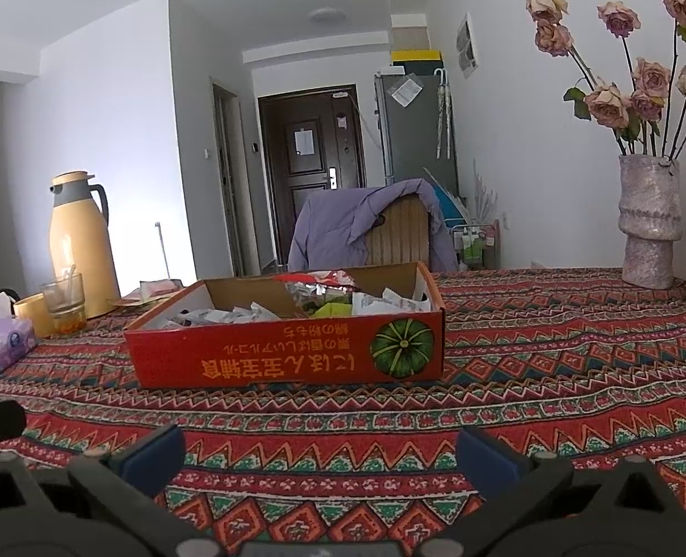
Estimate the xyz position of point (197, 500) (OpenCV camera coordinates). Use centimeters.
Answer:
(-9.8, 14.7, 23.7)

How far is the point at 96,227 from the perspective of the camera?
757 millimetres

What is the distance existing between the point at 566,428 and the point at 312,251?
1169 millimetres

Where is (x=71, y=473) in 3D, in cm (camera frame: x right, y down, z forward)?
(-5.6, 3.8, 6.4)

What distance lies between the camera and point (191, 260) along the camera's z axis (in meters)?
2.911

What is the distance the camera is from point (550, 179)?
4.454ft

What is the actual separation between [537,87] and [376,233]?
2.797 ft

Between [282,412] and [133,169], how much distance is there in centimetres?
301.5

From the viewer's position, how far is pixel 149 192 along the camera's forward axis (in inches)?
110.76

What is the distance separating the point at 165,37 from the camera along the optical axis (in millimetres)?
2542

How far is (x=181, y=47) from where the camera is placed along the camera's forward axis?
2745 millimetres

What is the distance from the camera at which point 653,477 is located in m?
0.060

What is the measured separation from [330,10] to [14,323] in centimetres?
397.0

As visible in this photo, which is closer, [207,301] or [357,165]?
[207,301]

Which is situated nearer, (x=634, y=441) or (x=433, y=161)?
(x=634, y=441)

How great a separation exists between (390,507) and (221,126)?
13.500 feet

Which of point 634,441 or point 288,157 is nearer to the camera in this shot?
point 634,441

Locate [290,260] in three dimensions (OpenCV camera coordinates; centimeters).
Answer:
(-18.1, -6.2, 143.7)

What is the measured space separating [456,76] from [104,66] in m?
2.650

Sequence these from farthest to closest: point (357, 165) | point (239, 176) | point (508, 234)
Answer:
point (357, 165)
point (239, 176)
point (508, 234)

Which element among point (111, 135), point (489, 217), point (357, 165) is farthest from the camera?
point (357, 165)

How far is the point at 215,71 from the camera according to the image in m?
3.477

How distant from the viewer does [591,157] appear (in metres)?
1.026
